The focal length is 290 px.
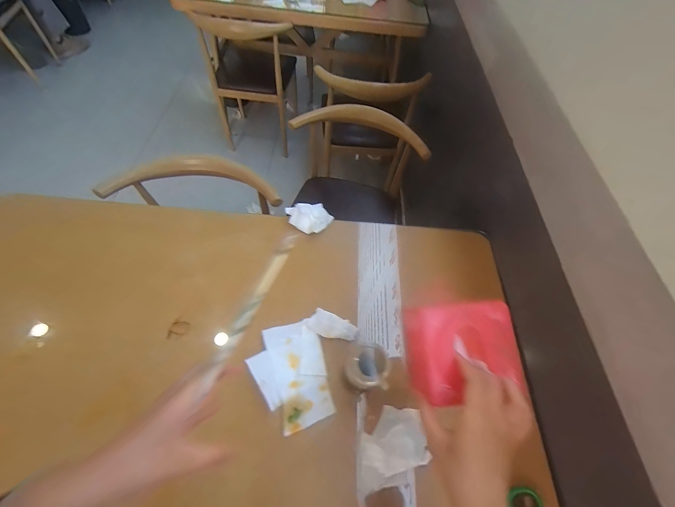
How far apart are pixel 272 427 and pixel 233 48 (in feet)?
5.946

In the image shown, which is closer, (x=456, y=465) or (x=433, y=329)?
(x=456, y=465)

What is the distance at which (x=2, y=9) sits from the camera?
5.479ft

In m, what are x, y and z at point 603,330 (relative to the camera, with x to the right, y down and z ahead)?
(0.384, 0.111, 0.415)

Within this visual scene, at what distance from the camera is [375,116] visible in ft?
2.986

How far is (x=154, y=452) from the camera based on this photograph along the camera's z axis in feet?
0.823

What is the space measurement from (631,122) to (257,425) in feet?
3.020

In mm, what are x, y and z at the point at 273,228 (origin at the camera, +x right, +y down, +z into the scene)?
(-175, -69, 793)

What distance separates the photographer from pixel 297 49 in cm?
155.5

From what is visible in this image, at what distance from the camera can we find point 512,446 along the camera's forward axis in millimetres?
285

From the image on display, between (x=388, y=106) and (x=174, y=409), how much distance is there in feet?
4.427

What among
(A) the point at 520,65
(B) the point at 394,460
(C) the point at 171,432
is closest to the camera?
(C) the point at 171,432

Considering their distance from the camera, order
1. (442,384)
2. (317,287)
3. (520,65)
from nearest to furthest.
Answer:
(442,384), (520,65), (317,287)

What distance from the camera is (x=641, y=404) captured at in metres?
0.355

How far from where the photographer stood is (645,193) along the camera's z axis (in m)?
0.530

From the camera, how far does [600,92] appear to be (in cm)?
61.6

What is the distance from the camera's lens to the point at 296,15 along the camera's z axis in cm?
127.3

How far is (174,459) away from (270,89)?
5.138ft

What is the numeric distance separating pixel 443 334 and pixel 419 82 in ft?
3.574

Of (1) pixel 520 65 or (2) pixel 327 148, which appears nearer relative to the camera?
(1) pixel 520 65

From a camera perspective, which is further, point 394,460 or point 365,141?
point 365,141

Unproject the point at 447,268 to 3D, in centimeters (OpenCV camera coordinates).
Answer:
(26.2, 3.5, 68.4)

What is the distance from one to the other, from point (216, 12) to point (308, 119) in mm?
736
